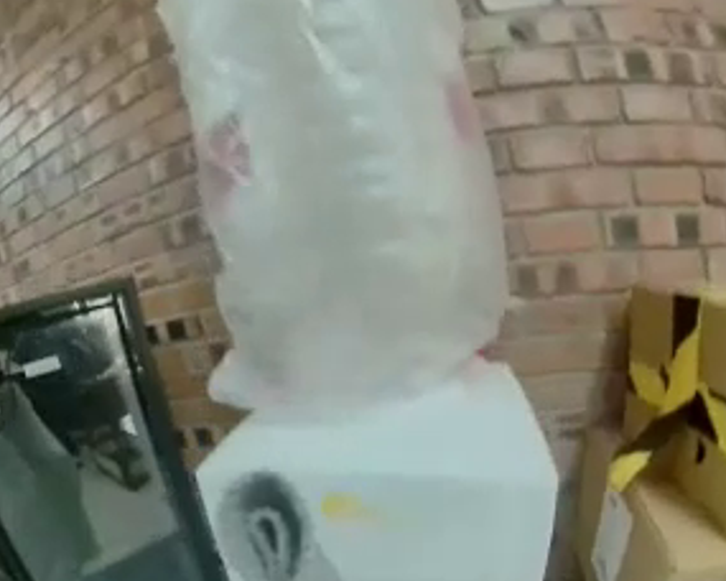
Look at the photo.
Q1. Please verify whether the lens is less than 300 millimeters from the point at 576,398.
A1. no

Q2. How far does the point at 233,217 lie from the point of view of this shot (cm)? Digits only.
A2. 30.7

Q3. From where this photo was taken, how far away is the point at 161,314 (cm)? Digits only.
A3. 66.1

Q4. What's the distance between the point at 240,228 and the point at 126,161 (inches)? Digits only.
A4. 20.1

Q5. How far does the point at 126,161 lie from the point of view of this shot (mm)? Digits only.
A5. 642

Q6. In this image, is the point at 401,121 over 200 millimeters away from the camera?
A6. yes

